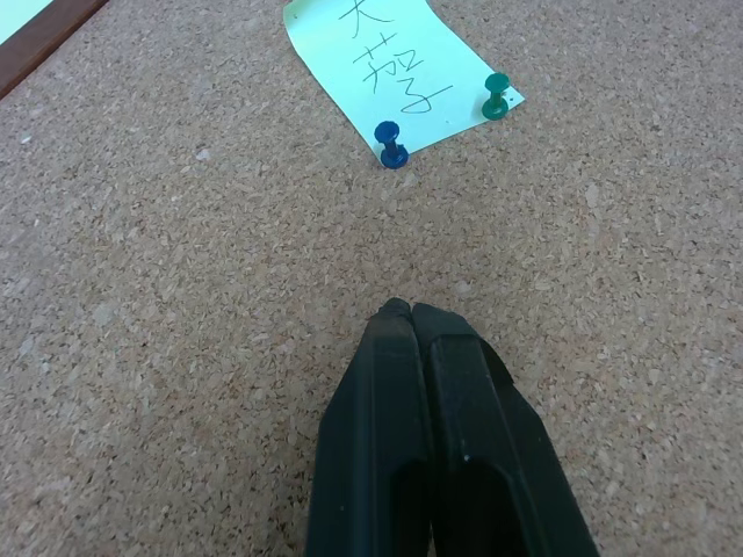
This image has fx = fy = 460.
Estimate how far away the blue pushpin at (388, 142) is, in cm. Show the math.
Real span ≈ 1.3 cm
Edges: (381, 122), (398, 167)
Span in the image = √((398 − 381)² + (167 − 122)²) = 48 px
Distance from the camera = focal length × real span / span in the image = 460 × 1.3 / 48 = 12.5 cm
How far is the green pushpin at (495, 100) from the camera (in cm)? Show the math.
Real span ≈ 1.3 cm
Edges: (495, 73), (495, 120)
Span in the image = 120 − 73 = 47 px
Distance from the camera = focal length × real span / span in the image = 460 × 1.3 / 47 = 12.7 cm
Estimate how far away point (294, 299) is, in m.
0.110
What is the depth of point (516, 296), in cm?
10.9
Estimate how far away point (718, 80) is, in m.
0.143
